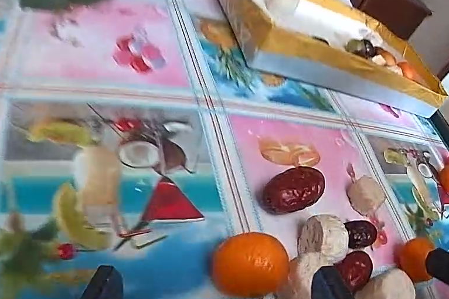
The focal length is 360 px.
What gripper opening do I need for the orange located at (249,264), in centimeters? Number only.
3.6
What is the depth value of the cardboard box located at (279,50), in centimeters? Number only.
29.0
